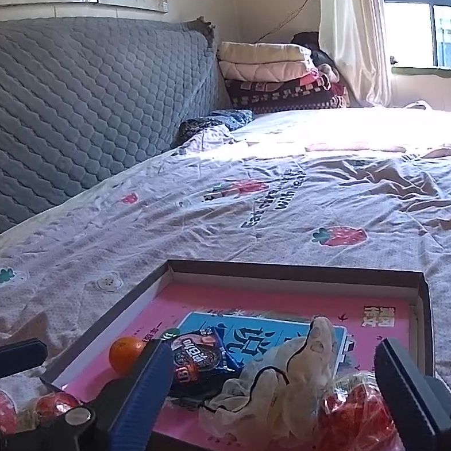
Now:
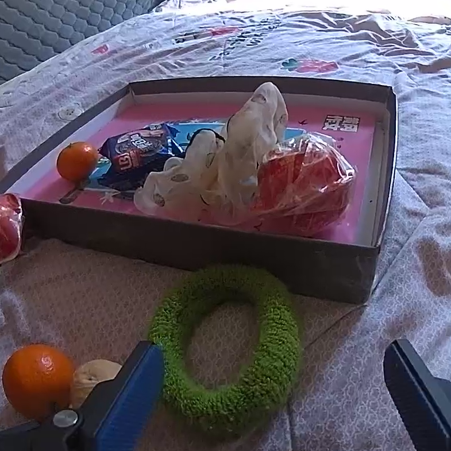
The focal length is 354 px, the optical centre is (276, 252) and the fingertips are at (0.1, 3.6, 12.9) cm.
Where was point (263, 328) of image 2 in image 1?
out of view
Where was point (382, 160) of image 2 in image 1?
[419, 354]
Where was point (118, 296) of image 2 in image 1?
out of view
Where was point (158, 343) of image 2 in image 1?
out of view
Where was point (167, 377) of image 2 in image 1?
out of view
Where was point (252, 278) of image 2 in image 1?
out of view
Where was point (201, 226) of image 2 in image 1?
out of view
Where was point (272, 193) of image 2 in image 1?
[335, 443]
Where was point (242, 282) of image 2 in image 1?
out of view
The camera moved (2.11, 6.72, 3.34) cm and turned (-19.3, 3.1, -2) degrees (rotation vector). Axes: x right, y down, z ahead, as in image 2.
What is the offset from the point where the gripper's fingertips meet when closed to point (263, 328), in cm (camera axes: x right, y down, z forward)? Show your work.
Match in image 1: out of view, so can't triangulate
Depth by eye ≈ 13.7 cm
Right of the camera = (x - centre x) × depth / focal length = (263 - 276) × 13.7 / 354 = -0.5 cm
Down from the camera = (y - centre y) × depth / focal length = (328 - 252) × 13.7 / 354 = 2.9 cm
Offset = (right, down, depth) - fingertips = (-0.5, 2.9, 13.7) - (0.1, 3.6, 12.9) = (-0.6, -0.7, 0.8) cm
Between the fingers? maybe
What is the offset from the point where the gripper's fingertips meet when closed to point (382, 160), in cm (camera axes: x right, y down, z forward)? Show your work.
Match in image 1: (419, 354)
Lens distortion: too large to triangulate
Depth by eye ≈ 24.1 cm
Right of the camera ≈ 7.7 cm
Down from the camera ≈ -6.6 cm
Offset = (right, down, depth) - fingertips = (7.7, -6.6, 24.1) - (0.1, 3.6, 12.9) = (7.6, -10.2, 11.2) cm
Between the fingers? no
